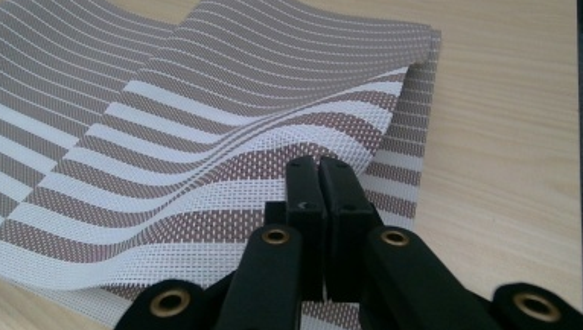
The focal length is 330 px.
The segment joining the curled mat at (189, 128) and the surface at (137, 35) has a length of 0.148 metres.
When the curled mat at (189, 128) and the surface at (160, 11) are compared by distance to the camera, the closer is the curled mat at (189, 128).
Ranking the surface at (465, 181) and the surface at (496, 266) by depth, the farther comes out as the surface at (465, 181).
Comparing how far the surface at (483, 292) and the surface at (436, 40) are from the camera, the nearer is the surface at (483, 292).
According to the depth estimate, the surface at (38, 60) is 0.295 metres from the camera.
